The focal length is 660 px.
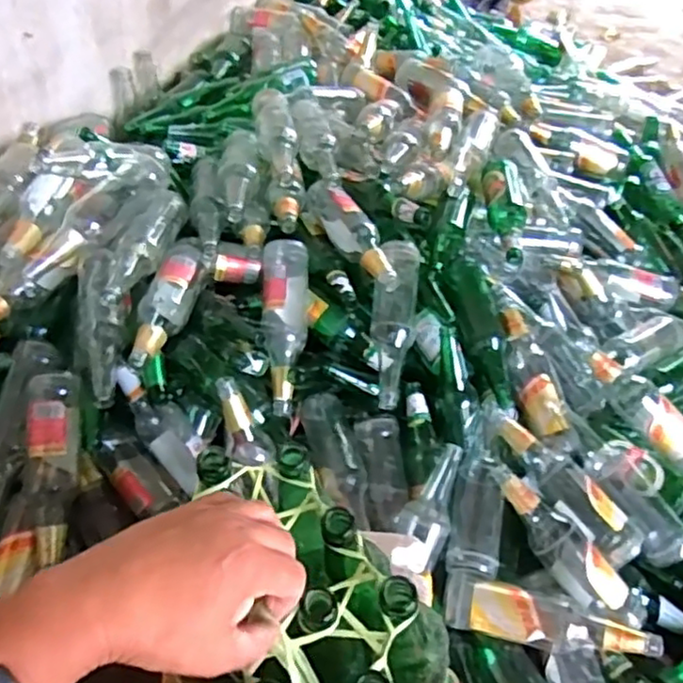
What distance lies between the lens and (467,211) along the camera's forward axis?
45.80 inches

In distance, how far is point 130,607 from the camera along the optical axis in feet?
1.17

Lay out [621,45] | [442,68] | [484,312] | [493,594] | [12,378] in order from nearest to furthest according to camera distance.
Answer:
1. [493,594]
2. [12,378]
3. [484,312]
4. [442,68]
5. [621,45]

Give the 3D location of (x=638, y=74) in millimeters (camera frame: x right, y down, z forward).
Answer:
(874, -785, 1954)

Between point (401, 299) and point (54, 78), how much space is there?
29.82 inches

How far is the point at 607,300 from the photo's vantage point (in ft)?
3.83

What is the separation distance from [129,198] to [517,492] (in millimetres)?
726

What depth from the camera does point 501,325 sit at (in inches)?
42.06

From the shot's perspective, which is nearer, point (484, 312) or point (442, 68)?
point (484, 312)

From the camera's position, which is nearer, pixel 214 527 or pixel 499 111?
pixel 214 527

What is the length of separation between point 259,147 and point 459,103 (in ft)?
1.43

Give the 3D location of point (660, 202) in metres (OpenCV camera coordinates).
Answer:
(0.701, -0.304, 1.456)

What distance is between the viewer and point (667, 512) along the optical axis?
0.95 meters

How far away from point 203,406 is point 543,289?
25.27 inches

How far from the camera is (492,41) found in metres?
1.58

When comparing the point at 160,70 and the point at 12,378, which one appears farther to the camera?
the point at 160,70

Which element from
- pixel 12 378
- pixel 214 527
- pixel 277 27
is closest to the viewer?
pixel 214 527

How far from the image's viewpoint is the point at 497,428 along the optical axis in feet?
3.26

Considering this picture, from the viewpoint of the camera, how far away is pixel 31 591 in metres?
0.35

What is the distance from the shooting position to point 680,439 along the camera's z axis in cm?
97.5

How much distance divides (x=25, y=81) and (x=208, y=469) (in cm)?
93.7

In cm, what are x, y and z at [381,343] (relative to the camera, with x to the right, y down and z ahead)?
(6.0, 0.4, 99.9)

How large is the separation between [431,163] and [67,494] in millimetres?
801
